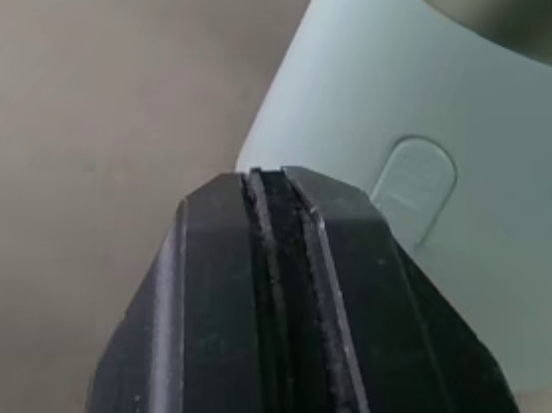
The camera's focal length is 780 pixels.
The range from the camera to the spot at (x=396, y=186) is 12.6 cm.
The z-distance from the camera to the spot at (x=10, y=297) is 13.5 cm.
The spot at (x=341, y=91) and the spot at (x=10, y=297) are 6.7 cm apart.
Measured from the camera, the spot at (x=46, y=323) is 13.4 cm away.
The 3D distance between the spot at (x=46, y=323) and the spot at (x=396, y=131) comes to 6.7 cm.
